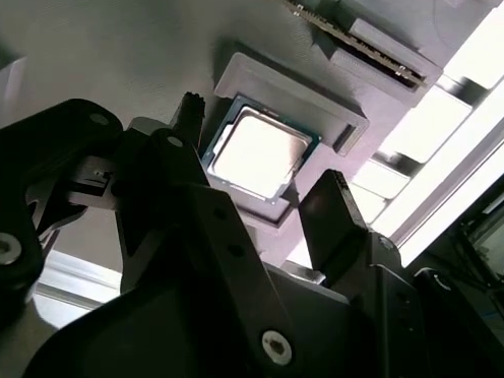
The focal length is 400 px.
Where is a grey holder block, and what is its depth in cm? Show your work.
Location: (317, 109)
Edges: (224, 69), (361, 134)
Span in the image = √((361 - 224)² + (134 - 69)²) = 152 px
Real span ≈ 5.8 cm
Depth = focal length × real span / span in the image = 400 × 5.8 / 152 = 15.3 cm
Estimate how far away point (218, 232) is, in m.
0.08
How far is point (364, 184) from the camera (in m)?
0.19
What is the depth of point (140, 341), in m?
0.06
